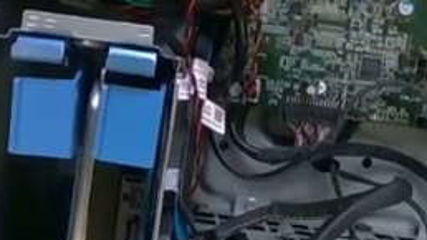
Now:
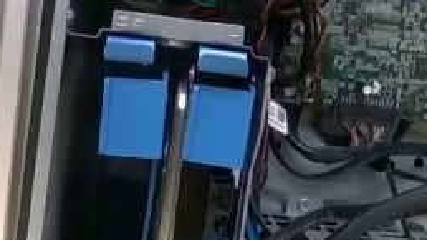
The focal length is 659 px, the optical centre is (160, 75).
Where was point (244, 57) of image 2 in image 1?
[152, 56]
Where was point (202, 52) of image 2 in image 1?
[111, 51]
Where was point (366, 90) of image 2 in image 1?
[310, 90]
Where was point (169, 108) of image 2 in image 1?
[81, 107]
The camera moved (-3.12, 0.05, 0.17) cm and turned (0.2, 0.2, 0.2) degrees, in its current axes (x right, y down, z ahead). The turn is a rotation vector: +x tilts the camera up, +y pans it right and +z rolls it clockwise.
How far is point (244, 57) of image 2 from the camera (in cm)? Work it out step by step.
Same point in image 1: (152, 56)
Lens distortion: small
With the camera's turn undone = (152, 56) rotated by (-0.2, -0.2, -0.2) degrees = (150, 58)
Shift in x = 150 − 244 = -94 px
Pixels from centre = 150 − 160 = -10 px
Depth = (focal length × move right − pixels from centre × move ahead) / shift = (659 × (-3.12) − (-10) × 0.17) / (-94) = (-2056.08 − (-1.7)) / (-94) = -2054.38 / (-94) = 21.9 cm
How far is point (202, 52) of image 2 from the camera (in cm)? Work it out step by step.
Same point in image 1: (111, 51)
Lens distortion: small
With the camera's turn undone = (111, 51) rotated by (-0.2, -0.2, -0.2) degrees = (109, 53)
Shift in x = 109 − 202 = -93 px
Pixels from centre = 109 − 160 = -51 px
Depth = (focal length × move right − pixels from centre × move ahead) / shift = (659 × (-3.12) − (-51) × 0.17) / (-93) = (-2056.08 − (-8.67)) / (-93) = -2047.41 / (-93) = 22.0 cm
